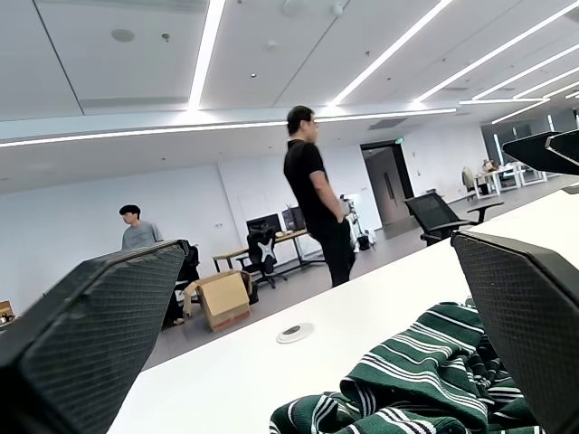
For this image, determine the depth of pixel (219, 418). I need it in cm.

31.7 cm.

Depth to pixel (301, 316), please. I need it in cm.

54.6 cm, roughly.

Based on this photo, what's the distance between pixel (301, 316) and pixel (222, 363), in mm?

Approximately 170 mm.

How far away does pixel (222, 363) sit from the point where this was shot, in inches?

Pixel (222, 363) sits about 17.6 in away.

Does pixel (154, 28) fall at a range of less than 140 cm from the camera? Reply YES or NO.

NO

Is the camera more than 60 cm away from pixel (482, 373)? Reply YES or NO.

NO

